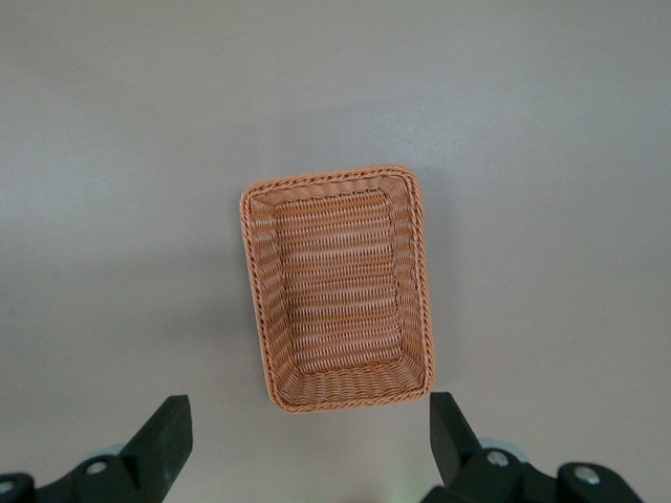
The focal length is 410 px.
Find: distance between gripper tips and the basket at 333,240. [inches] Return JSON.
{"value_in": 17.6}
